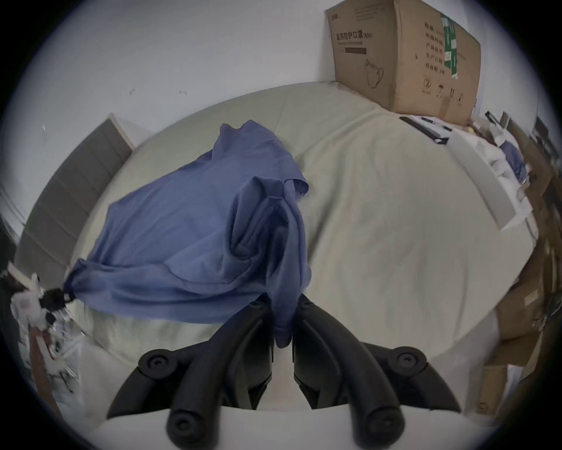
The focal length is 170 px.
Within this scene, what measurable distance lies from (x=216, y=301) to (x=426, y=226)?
0.298m

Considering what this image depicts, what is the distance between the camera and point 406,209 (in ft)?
0.666

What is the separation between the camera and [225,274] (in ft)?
0.565

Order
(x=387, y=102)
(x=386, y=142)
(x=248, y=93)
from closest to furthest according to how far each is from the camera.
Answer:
1. (x=386, y=142)
2. (x=387, y=102)
3. (x=248, y=93)

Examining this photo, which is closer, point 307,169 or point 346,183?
point 346,183

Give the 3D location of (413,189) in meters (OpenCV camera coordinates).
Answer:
(0.222, -0.059, 0.218)

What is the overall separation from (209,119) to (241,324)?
80.2 centimetres

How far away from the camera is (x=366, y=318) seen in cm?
14.5

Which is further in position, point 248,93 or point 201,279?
point 248,93

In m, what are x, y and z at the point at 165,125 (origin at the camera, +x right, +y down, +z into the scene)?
(-0.789, -0.684, 0.830)

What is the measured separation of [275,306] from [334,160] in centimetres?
27.4

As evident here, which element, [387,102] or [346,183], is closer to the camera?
[346,183]

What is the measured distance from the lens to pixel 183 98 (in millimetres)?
724

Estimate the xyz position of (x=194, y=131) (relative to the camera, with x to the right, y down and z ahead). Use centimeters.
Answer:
(-34.9, -37.7, 54.5)

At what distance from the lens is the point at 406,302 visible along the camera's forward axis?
0.465 feet

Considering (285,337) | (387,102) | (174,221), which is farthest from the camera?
(387,102)

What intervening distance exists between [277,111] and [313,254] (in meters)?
0.499

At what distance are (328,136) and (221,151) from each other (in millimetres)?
240

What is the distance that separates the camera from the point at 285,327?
8.3 centimetres

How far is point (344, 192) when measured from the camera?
9.31 inches

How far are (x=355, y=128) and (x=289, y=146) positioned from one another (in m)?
0.178

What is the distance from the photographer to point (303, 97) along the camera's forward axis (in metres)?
0.546

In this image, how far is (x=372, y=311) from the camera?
0.147m
